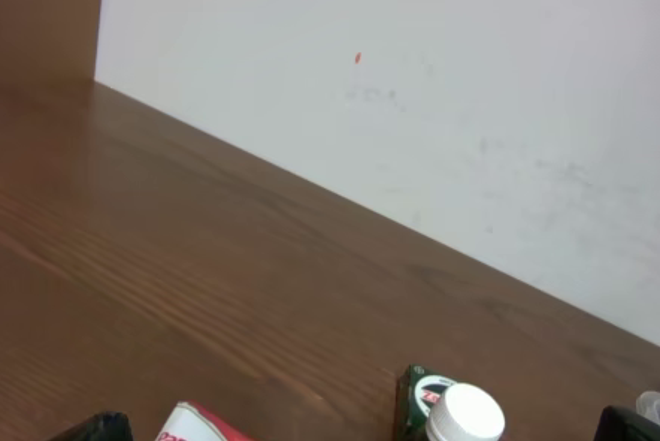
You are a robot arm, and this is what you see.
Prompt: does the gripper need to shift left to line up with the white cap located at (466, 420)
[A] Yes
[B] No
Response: B

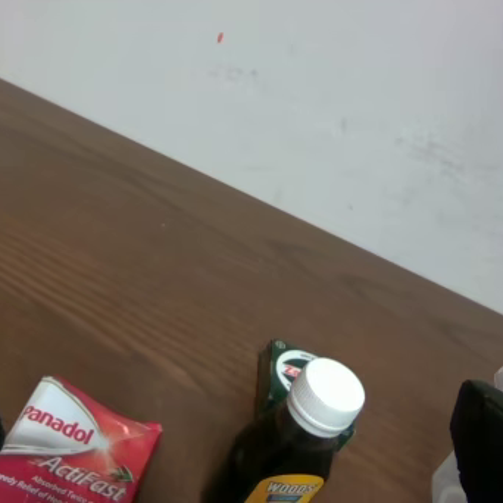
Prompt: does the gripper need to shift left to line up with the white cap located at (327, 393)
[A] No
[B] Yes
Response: A

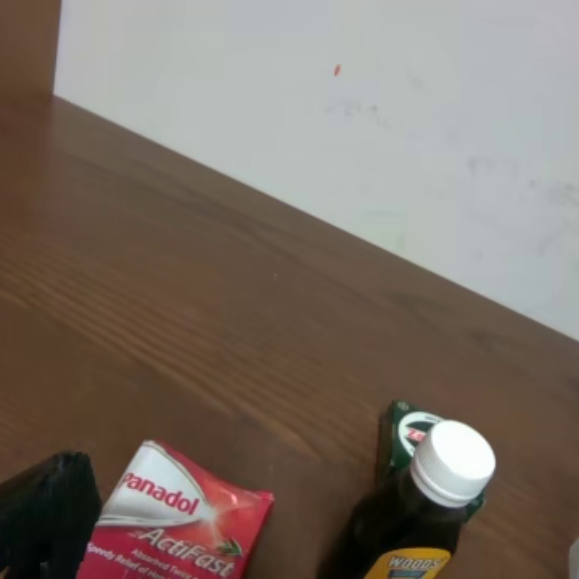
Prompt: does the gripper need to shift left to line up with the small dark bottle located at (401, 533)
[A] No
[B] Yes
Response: A

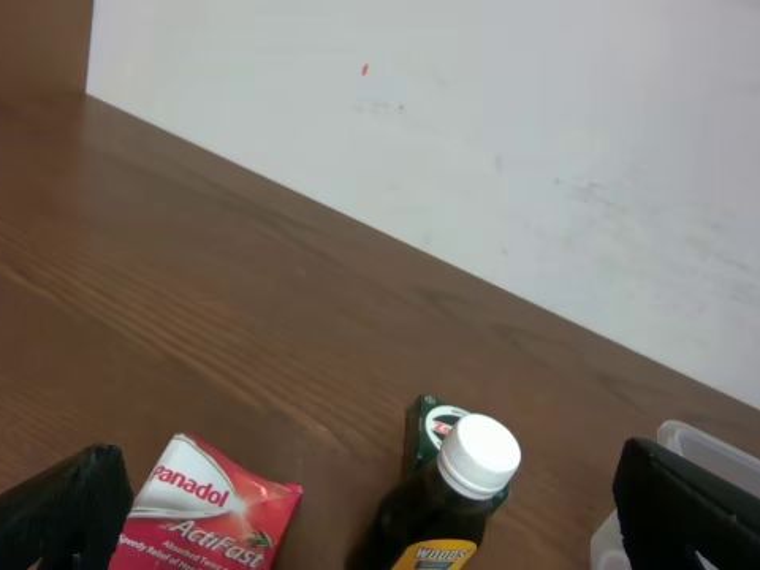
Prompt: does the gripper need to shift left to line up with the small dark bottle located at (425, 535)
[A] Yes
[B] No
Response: B

